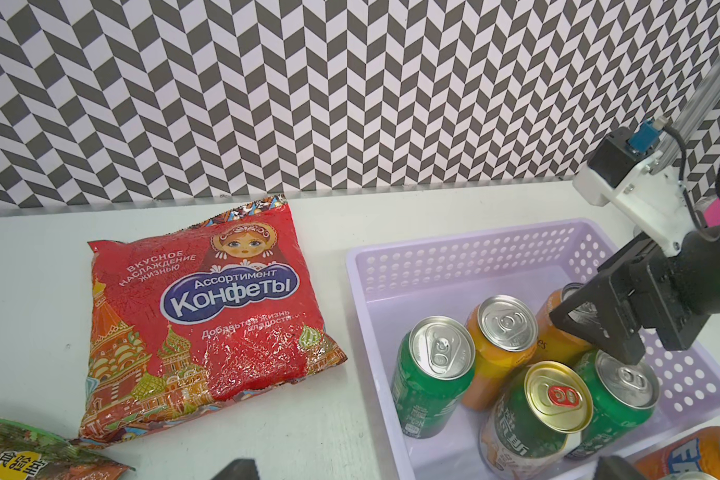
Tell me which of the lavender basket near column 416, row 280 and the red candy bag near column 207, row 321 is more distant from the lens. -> The lavender basket
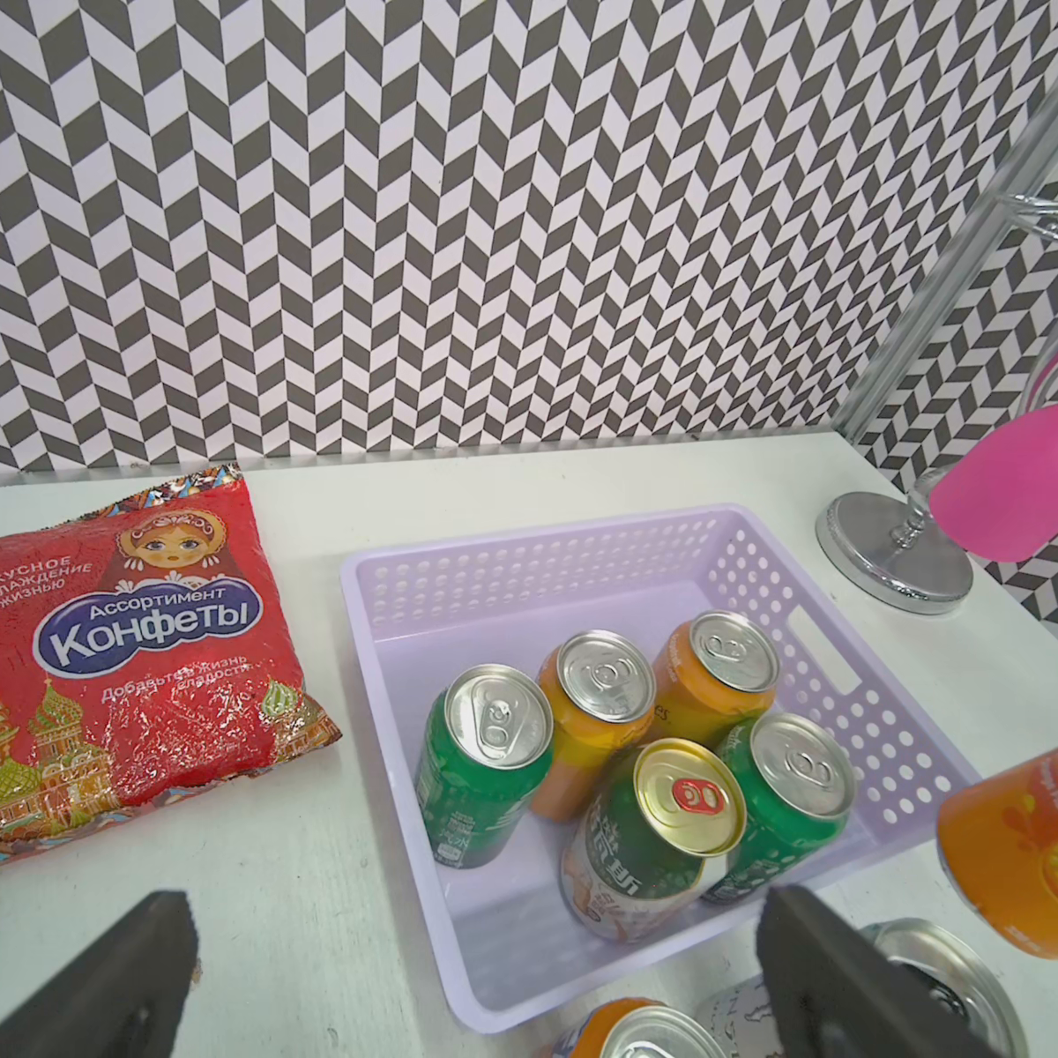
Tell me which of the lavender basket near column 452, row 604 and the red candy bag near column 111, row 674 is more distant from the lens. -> The lavender basket
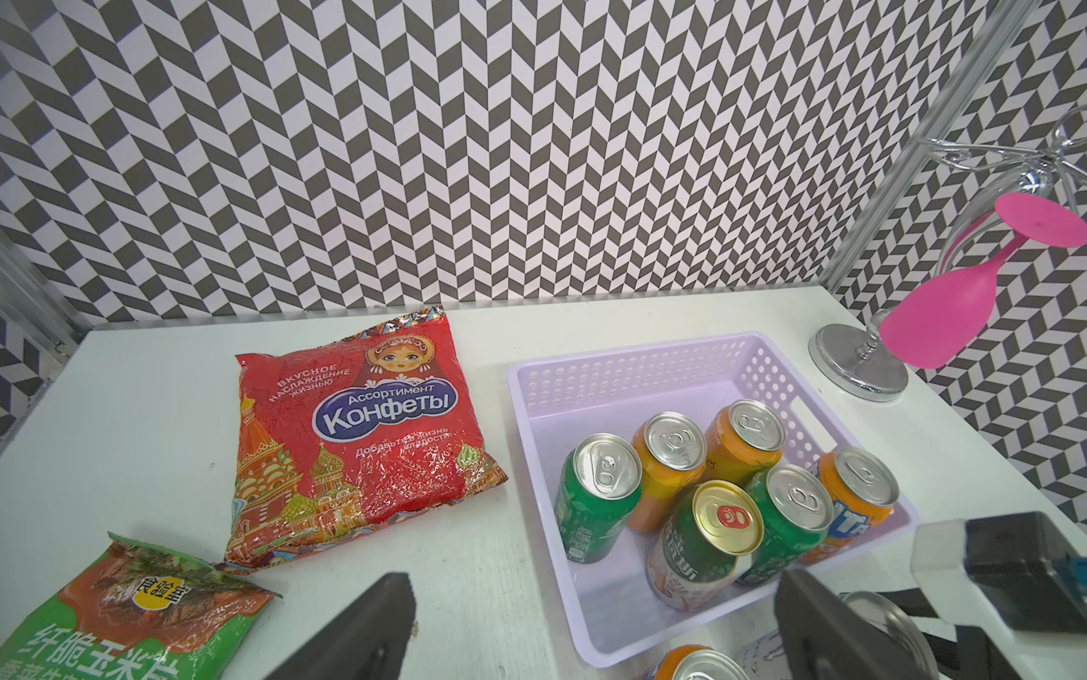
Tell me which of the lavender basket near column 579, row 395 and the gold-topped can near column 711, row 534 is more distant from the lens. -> The lavender basket
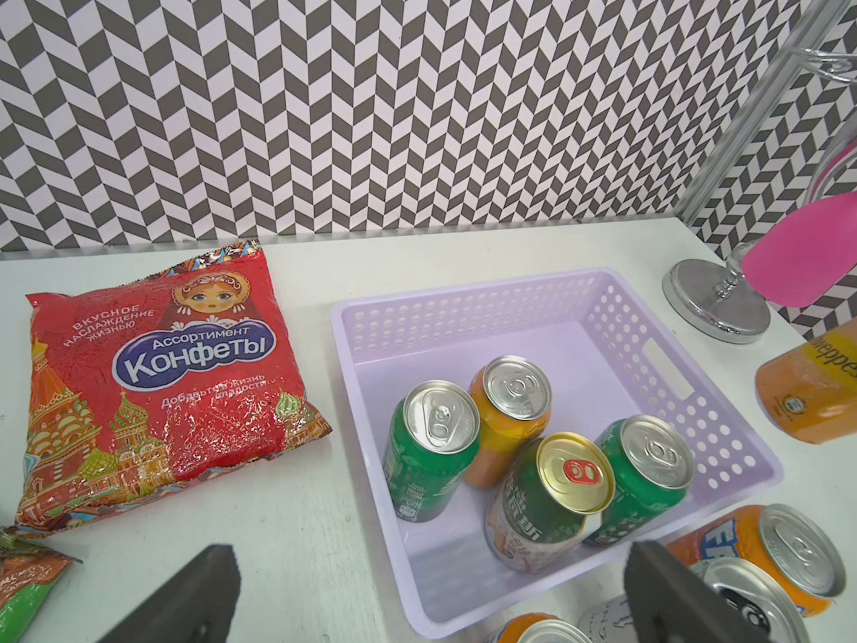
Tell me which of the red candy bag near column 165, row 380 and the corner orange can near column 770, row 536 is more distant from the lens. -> The red candy bag
